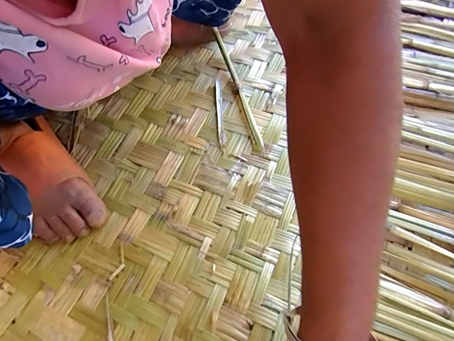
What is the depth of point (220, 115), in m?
0.44
